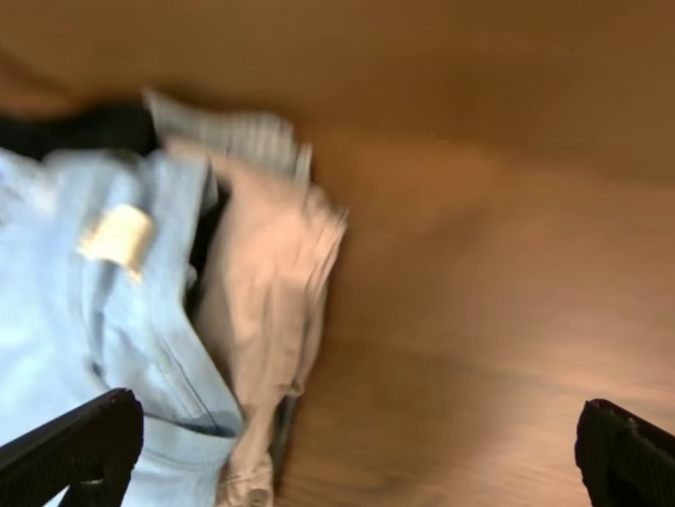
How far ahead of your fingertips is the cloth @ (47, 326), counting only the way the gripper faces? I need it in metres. 0.108
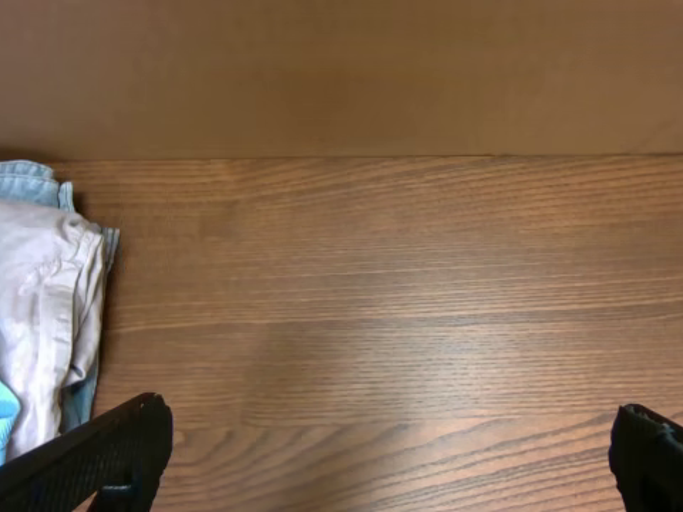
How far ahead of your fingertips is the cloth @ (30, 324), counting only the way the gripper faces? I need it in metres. 0.191
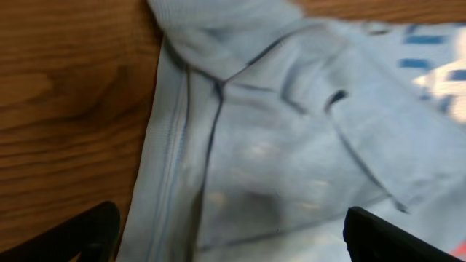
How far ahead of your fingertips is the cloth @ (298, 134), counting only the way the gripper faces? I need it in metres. 0.058
